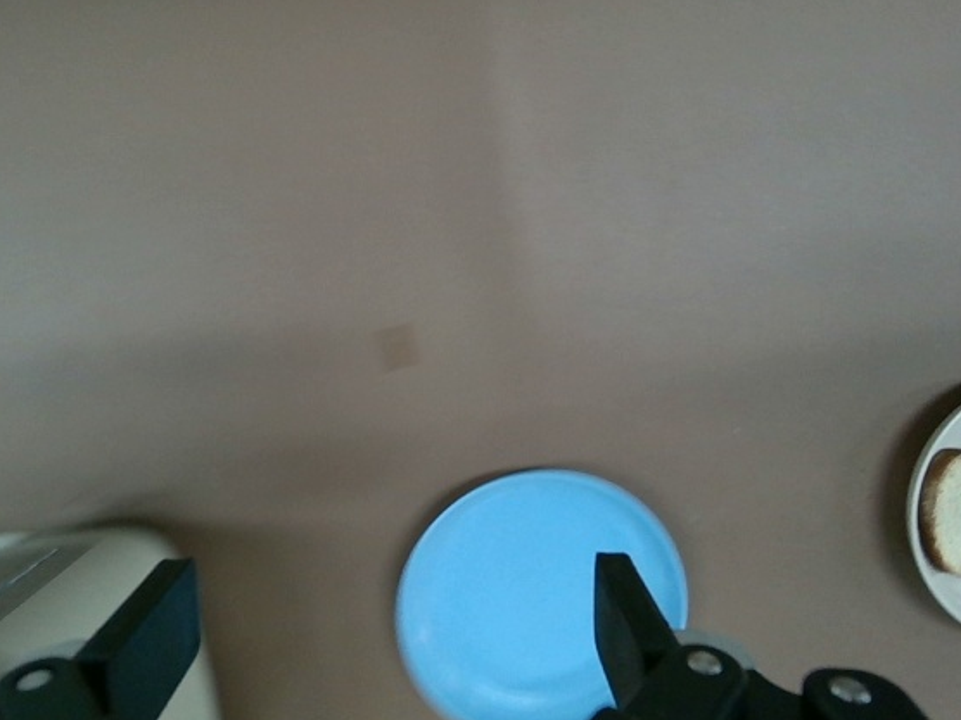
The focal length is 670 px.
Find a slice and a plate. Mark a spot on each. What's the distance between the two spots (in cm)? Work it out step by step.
Slice: pixel (953, 510), depth ~ 46.6 cm
Plate: pixel (496, 586), depth ~ 47.8 cm
Offset across the image ~ 32.5 cm
Depth offset = 47.8 - 46.6 = 1.2 cm
Straight-line distance = sqrt(offset across the image**2 + depth offset**2) = sqrt(32.5**2 + 1.2**2) = 32.5 cm
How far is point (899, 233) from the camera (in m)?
0.470
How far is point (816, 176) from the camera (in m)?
0.466
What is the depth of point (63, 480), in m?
0.471
